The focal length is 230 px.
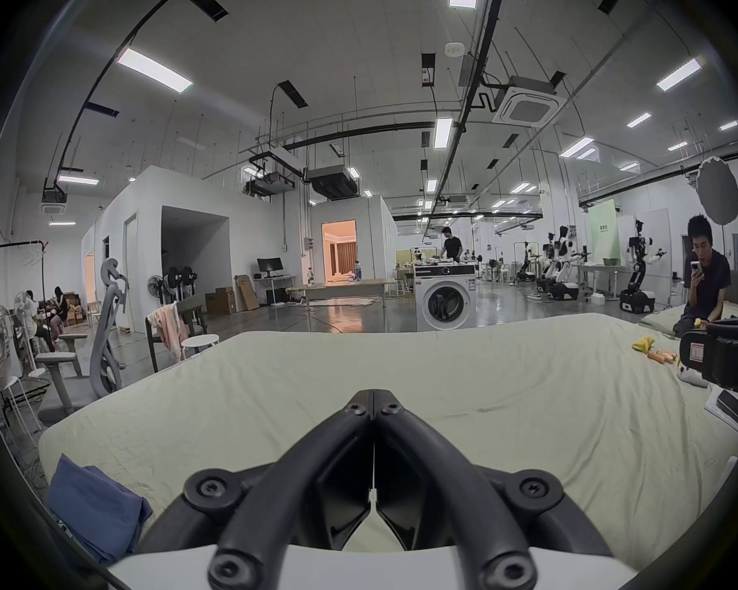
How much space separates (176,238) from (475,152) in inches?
413.08

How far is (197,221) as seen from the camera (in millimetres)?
4493

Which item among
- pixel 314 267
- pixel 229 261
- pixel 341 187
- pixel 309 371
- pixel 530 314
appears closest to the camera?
pixel 309 371

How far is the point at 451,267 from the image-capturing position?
2071 mm

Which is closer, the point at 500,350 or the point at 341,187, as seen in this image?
the point at 500,350

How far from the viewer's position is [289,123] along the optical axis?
525.6 centimetres

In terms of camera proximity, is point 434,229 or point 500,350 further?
point 434,229

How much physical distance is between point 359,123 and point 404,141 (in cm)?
211.0

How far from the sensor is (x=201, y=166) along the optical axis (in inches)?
236.30

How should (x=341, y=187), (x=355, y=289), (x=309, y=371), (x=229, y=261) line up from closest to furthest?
(x=309, y=371), (x=355, y=289), (x=229, y=261), (x=341, y=187)

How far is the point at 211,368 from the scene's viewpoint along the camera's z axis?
0.64 m

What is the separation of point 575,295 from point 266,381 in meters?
5.39

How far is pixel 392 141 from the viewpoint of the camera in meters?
6.82

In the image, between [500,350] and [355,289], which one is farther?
[355,289]

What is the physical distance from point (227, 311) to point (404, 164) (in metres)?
8.08

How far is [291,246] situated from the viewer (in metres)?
6.67

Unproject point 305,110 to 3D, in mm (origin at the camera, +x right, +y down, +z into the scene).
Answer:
(-1725, -4923, 4814)

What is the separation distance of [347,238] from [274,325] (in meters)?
4.66

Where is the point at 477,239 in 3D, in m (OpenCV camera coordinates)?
(3.786, -1.953, 7.468)

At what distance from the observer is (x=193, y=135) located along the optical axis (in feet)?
14.65

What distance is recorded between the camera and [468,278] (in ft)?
6.71

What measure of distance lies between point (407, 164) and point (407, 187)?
3.204 ft

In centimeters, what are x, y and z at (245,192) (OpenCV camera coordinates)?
(-356.3, -291.0, 568.6)
